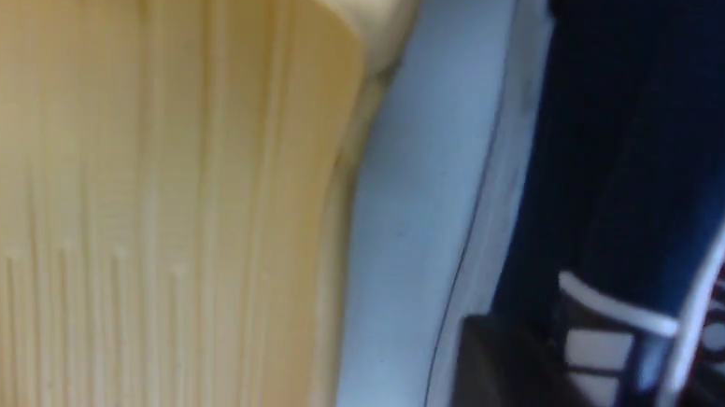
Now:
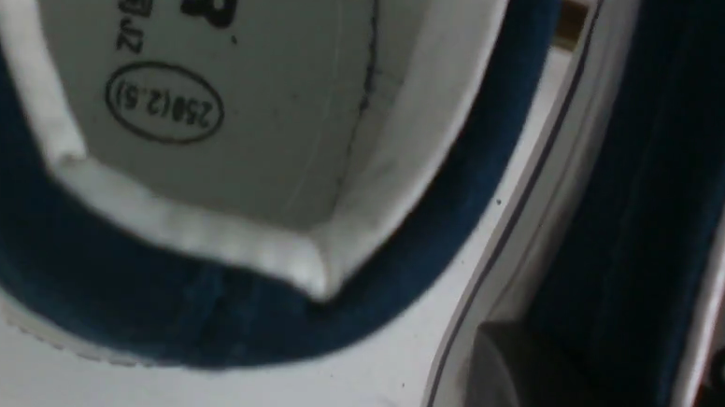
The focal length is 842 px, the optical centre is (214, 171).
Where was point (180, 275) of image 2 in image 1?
moved
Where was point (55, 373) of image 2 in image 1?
out of view
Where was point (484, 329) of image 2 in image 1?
on the gripper
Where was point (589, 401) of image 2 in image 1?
on the gripper
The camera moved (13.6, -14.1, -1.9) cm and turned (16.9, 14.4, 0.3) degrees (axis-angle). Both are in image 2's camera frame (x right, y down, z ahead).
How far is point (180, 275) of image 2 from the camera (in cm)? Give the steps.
Match in image 1: it moved, so can't triangulate
Depth by eye ≈ 6.1 cm
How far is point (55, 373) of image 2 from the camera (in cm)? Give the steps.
Match in image 1: out of view, so can't triangulate
Depth by eye ≈ 20.2 cm
